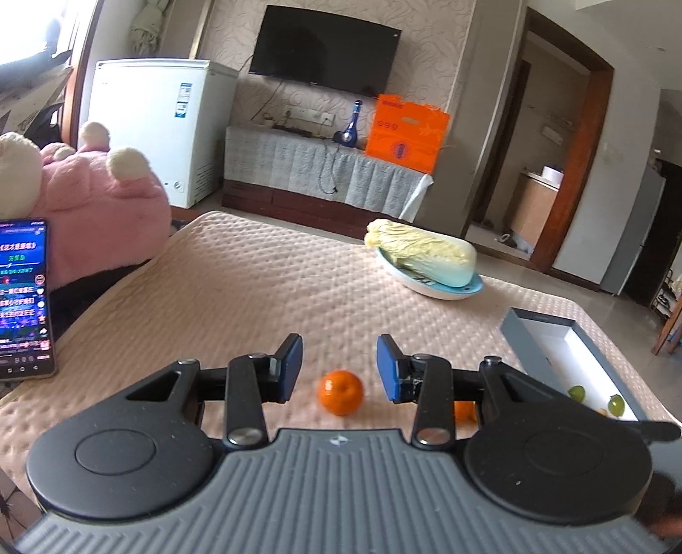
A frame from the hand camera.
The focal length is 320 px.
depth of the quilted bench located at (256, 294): 15.5 inches.
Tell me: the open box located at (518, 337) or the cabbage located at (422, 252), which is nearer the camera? The open box.
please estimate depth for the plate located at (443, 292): 19.1 inches.
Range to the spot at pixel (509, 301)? 22.7 inches.
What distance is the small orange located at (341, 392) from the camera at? 10.1 inches.
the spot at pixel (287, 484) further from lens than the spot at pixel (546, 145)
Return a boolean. False
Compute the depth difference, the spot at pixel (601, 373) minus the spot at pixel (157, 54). -51.8 inches.
